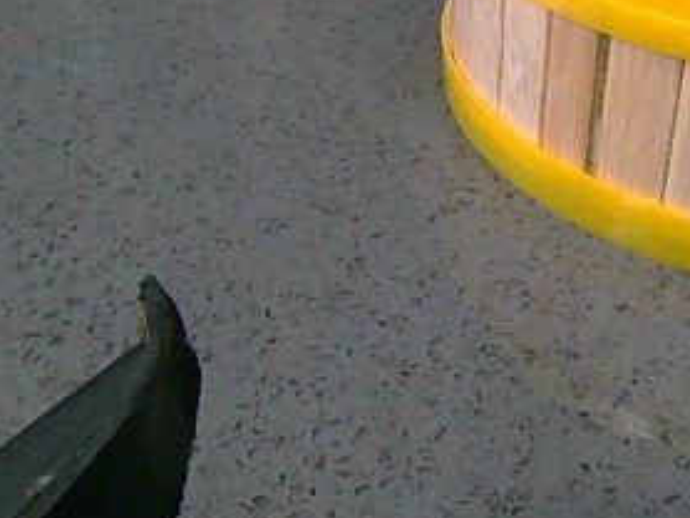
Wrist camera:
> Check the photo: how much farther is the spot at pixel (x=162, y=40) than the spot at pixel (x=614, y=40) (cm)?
12.6 cm
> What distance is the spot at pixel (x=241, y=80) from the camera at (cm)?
30.1 cm
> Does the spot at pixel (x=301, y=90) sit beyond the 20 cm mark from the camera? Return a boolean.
True
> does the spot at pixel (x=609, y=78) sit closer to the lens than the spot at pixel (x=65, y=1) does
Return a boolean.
True
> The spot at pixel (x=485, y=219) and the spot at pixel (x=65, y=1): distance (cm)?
18.9 cm
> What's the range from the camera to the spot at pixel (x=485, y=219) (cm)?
23.9 cm
